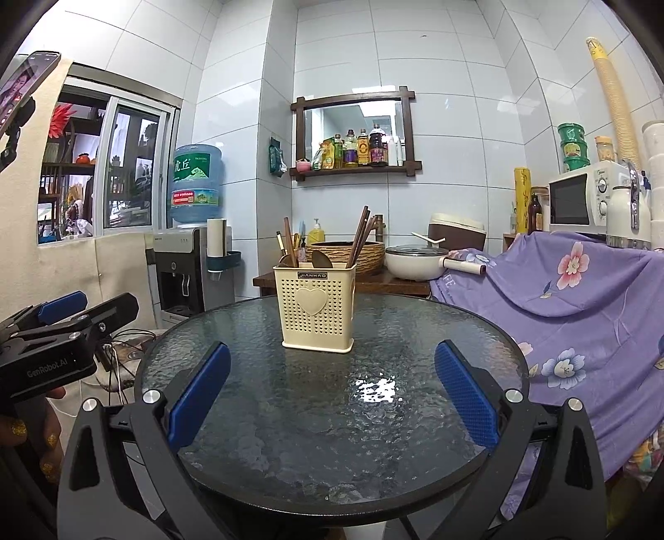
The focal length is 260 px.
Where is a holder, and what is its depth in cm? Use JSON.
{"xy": [317, 305], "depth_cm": 44.1}
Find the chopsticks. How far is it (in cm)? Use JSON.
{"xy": [360, 236], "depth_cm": 47.0}
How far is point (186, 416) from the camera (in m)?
0.070
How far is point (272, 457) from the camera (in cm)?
20.3
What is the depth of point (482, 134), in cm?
116.7
